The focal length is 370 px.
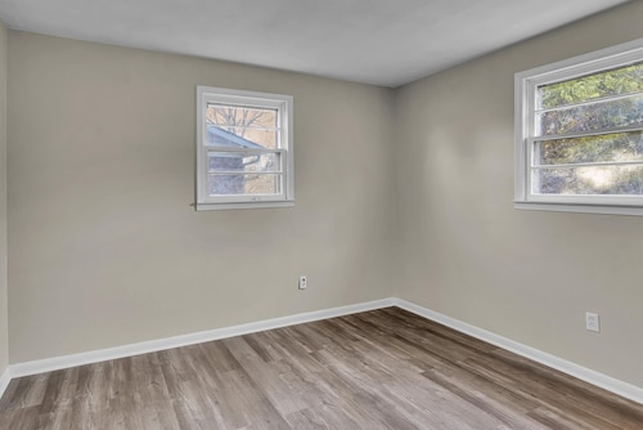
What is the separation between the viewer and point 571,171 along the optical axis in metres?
2.86

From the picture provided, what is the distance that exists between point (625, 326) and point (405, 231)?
1998 millimetres

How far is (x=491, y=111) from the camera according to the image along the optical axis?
3257 mm

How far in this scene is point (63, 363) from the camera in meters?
2.65

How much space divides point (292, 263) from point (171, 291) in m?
1.17

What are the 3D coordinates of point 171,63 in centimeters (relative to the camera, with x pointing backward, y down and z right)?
(-292, -128, -127)

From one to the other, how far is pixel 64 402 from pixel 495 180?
3.58 meters

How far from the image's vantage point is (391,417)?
2.27m

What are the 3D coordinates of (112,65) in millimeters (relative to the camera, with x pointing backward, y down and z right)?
(-2686, -1184, -1654)

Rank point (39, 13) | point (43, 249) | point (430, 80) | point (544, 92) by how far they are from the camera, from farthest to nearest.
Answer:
point (430, 80) > point (544, 92) > point (43, 249) > point (39, 13)

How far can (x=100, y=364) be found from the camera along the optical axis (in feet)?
8.95

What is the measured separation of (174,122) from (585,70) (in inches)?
122

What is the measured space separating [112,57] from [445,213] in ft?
10.8

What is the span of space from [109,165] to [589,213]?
11.5ft

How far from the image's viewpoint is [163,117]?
2919 millimetres

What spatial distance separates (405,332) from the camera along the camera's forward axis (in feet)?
11.7

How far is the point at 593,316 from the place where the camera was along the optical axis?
8.93 ft

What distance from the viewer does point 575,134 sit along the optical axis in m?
2.78

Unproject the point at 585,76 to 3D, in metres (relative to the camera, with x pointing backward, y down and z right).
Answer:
(-2.72, -0.98, 1.84)

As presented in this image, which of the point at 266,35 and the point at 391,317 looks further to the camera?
the point at 391,317

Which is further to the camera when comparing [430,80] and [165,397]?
[430,80]

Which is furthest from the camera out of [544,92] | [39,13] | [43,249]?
[544,92]
